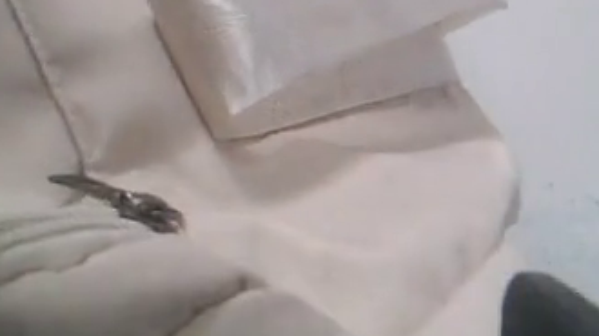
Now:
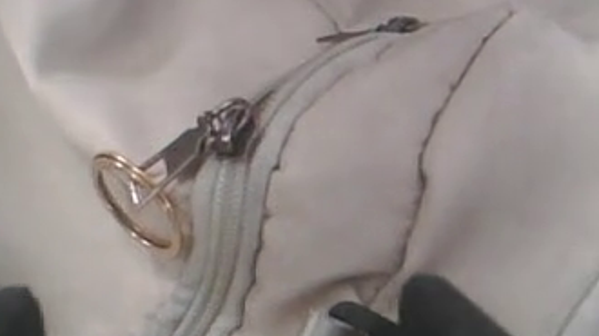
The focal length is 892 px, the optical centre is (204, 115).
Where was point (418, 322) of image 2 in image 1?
on the gripper
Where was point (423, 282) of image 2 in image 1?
on the gripper
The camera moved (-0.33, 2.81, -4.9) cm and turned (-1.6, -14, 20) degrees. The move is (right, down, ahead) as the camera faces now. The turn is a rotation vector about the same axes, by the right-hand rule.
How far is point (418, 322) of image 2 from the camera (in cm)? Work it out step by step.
Match in image 1: it moves with the camera, so can't triangulate
Estimated depth ~ 10.5 cm
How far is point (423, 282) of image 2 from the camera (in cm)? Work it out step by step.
Match in image 1: it moves with the camera, so can't triangulate
Estimated depth ~ 11.4 cm
